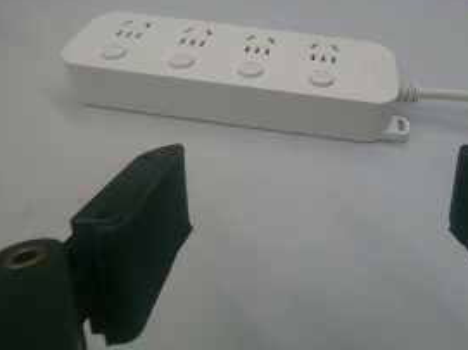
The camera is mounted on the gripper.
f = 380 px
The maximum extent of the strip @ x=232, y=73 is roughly 20 centimeters.
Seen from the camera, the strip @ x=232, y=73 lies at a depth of 22 centimeters.
